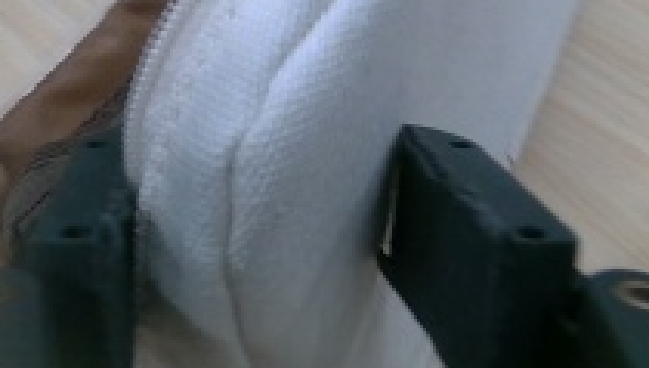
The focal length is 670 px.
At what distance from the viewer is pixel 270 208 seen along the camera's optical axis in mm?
80

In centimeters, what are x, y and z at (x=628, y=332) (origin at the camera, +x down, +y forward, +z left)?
(1.4, 7.0, -2.8)

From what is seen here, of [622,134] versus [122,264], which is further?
[622,134]

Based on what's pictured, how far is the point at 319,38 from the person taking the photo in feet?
0.275

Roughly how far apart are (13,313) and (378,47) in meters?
0.057

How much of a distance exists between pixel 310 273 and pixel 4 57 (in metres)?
0.179

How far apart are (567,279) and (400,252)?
0.029 metres

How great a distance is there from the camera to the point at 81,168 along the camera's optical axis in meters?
0.085

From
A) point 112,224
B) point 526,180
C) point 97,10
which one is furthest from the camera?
point 97,10

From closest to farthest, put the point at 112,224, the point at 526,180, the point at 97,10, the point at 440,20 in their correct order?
the point at 112,224 < the point at 440,20 < the point at 526,180 < the point at 97,10

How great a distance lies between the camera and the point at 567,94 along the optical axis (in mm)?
225

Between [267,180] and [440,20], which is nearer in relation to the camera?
[267,180]

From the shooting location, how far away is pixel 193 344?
0.289ft

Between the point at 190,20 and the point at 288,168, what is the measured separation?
0.023 meters

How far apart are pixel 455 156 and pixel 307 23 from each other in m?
0.028

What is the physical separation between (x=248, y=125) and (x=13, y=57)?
0.179 metres

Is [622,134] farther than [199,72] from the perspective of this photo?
Yes

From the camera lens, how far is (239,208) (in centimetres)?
7.8

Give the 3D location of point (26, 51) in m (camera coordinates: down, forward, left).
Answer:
(-0.047, 0.224, 0.106)

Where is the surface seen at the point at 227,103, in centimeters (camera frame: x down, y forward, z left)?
(-1.0, 7.9, 1.2)

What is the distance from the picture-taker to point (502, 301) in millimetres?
79

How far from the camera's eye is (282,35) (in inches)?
3.22

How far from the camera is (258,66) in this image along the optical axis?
0.080 metres
